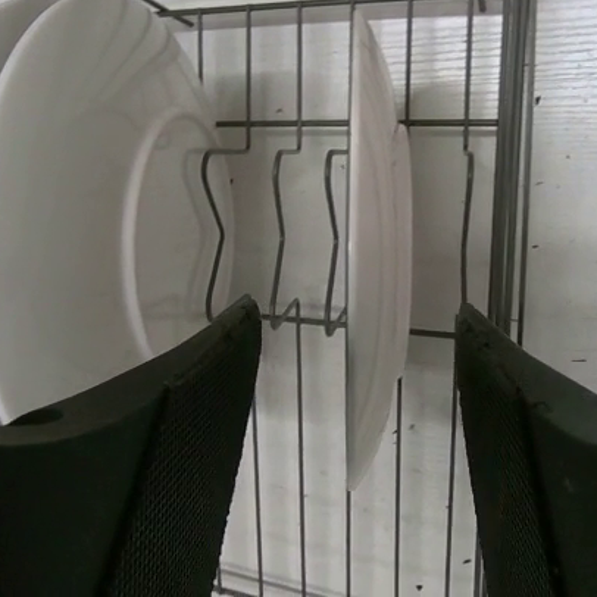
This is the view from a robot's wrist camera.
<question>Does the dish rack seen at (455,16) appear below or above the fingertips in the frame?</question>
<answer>above</answer>
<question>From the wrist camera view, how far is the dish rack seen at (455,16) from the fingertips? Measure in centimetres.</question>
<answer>20.9</answer>
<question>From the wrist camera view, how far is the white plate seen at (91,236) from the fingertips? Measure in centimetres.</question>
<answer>11.1</answer>
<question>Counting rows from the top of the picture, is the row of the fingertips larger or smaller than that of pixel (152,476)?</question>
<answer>smaller</answer>
